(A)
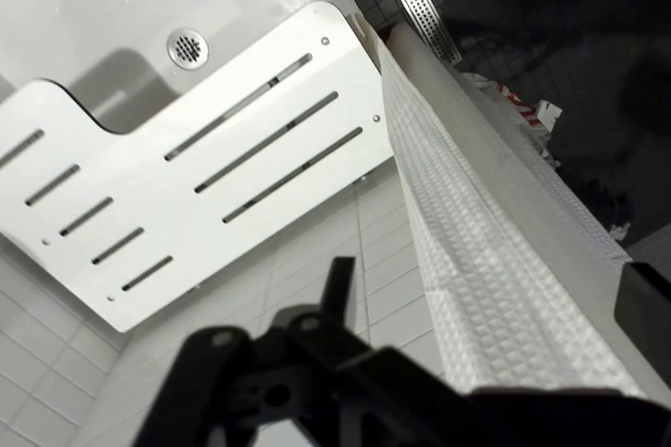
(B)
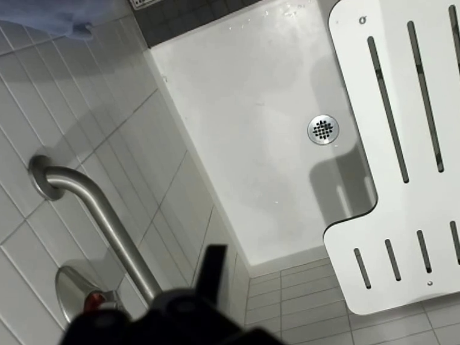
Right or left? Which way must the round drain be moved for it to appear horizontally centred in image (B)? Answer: left
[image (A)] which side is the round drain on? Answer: left
